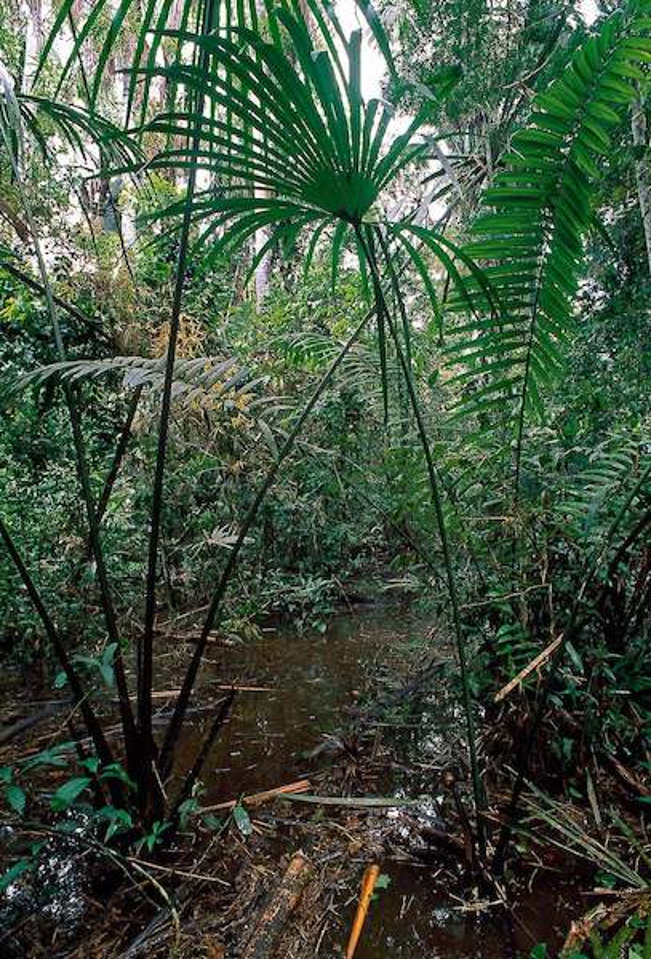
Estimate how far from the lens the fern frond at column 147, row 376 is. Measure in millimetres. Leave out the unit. 2898
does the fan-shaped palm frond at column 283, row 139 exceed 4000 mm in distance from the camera Nope
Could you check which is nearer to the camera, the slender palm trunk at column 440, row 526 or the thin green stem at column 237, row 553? slender palm trunk
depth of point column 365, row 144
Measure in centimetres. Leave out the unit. 221.4
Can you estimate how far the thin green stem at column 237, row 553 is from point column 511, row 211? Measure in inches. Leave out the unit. 67.0
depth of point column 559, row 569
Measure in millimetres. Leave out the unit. 3455
